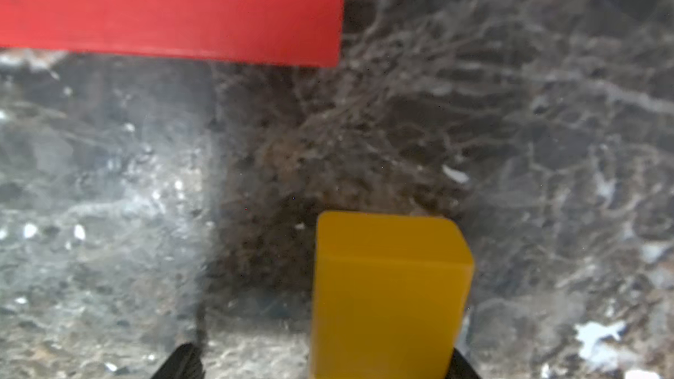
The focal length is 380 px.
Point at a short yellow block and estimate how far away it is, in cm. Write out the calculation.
Location: (385, 307)
Endpoints: (311, 338), (454, 347)
Span in pixels = √((454 - 311)² + (347 - 338)²) = 143 px
Actual span ≈ 2.8 cm
Distance from the camera = focal length × actual span / span in pixels = 380 × 2.8 / 143 = 7.4 cm
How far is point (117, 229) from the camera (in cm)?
8.6
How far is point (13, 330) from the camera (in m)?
0.099
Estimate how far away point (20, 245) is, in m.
0.088
